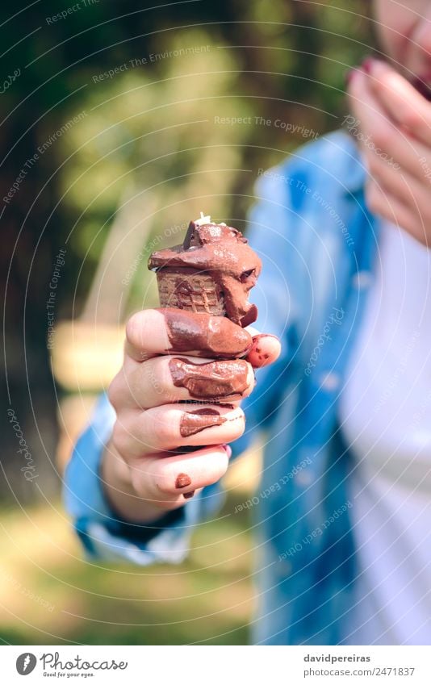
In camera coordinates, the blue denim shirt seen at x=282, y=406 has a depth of 90.6 cm.
